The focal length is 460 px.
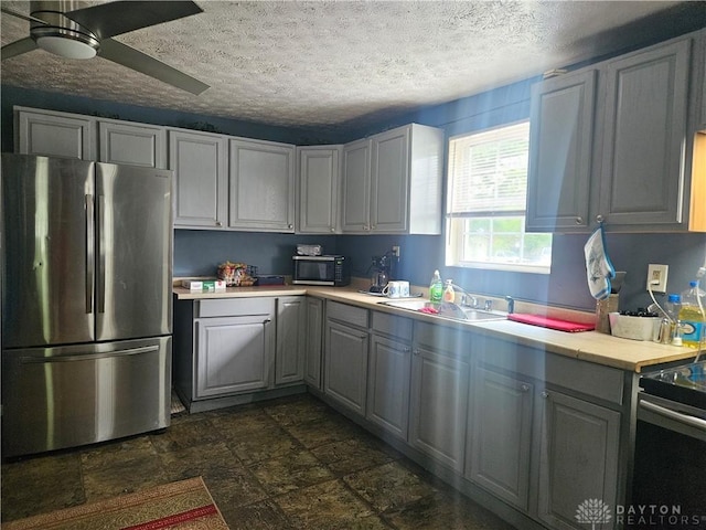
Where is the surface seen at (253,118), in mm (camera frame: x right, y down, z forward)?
(-874, -1279, 4031)

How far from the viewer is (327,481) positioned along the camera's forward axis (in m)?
2.53

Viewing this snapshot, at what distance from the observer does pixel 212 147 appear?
3732mm

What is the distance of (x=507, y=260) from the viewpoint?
2.97 meters

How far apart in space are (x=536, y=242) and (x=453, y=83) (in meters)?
1.13

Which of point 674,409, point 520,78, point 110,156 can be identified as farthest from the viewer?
point 110,156

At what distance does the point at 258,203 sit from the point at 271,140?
0.73 meters

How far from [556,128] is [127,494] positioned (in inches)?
112

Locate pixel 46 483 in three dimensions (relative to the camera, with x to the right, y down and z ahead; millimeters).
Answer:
(-1645, 1170, 2475)

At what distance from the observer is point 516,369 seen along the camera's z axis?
2084 mm

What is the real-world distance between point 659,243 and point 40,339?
11.0 ft

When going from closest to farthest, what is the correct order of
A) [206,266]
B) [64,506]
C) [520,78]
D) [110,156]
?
[64,506] < [520,78] < [110,156] < [206,266]

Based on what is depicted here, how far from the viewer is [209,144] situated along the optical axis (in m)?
3.71

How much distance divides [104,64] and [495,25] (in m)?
2.29

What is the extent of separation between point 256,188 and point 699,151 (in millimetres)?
3059

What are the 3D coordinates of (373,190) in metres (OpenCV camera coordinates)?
(0.16, -0.59, 3.65)

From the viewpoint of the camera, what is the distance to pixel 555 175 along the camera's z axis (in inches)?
89.9

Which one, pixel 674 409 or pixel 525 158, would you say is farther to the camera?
pixel 525 158

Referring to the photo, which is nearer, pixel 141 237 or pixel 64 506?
pixel 64 506

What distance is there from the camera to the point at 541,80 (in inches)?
102

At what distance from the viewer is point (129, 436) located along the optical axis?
9.96 ft

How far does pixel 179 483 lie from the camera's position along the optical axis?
2.48 m
